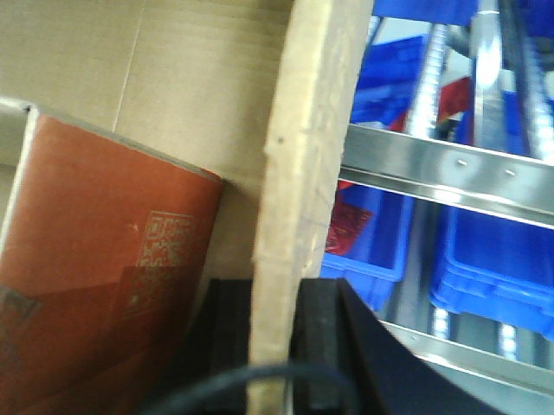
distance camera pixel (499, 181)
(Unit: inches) 19.7 inches
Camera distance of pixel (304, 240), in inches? 3.8 inches
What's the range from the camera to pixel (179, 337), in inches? 8.3 inches
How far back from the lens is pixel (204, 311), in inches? 3.9 inches
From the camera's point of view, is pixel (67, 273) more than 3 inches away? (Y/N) Y
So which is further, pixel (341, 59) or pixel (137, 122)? pixel (137, 122)
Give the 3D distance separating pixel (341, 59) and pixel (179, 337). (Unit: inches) 6.3 inches
